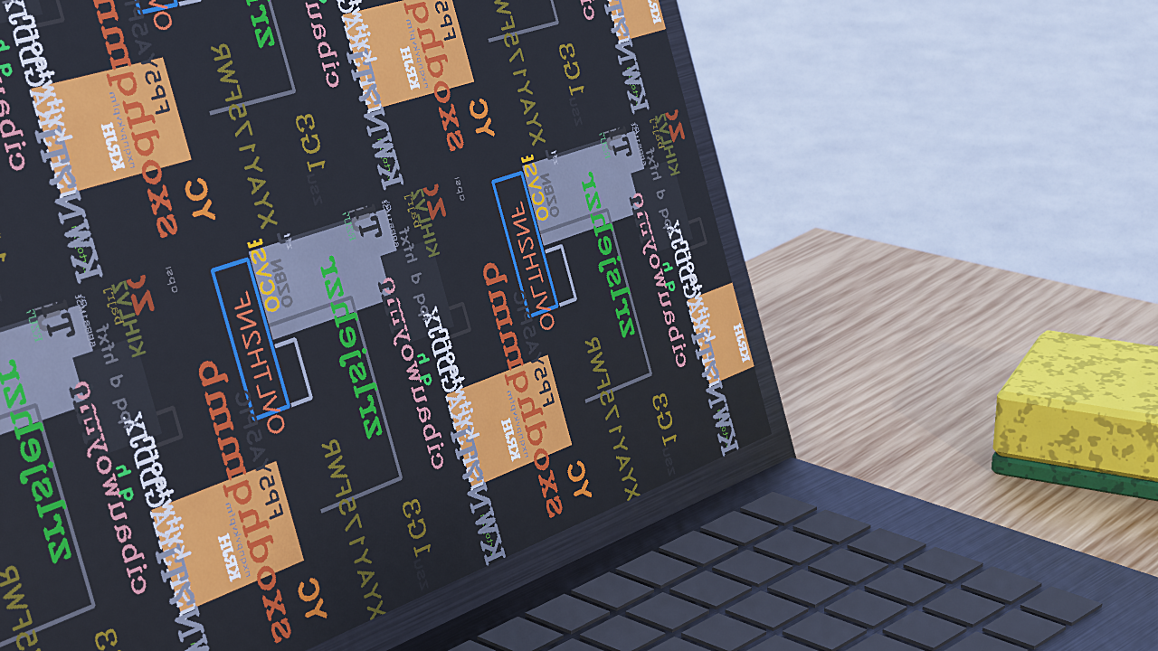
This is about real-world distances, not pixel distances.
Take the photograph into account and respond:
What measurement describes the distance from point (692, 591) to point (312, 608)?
11.1 centimetres

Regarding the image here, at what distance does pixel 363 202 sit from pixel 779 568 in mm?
155

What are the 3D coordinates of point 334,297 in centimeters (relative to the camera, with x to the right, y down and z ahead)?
(-6.4, -0.7, 72.6)

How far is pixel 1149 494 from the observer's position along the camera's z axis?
2.813 feet

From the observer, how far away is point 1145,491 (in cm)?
85.8

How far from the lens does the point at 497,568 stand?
2.485 feet

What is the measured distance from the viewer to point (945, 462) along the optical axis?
883 mm

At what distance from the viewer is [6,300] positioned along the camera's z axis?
2.139ft

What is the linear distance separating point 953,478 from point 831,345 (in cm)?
12.0

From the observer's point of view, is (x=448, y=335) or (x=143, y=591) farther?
(x=448, y=335)

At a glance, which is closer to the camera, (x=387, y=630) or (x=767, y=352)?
(x=387, y=630)

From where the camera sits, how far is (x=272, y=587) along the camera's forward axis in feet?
2.29

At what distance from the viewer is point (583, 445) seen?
78.7 cm

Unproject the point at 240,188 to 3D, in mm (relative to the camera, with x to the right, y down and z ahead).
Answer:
(-86, -35, 707)

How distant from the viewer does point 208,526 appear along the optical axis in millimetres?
687

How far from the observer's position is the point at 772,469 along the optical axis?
2.769 ft

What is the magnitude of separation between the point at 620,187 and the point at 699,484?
0.09 meters

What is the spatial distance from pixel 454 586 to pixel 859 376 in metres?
0.25

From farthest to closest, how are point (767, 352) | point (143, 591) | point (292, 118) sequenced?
point (767, 352) > point (292, 118) > point (143, 591)

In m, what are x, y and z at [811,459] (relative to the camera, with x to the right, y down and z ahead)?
(0.074, 0.042, 0.883)

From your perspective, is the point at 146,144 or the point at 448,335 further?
the point at 448,335

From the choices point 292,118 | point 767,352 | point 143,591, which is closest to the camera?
point 143,591

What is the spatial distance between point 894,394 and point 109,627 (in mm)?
354
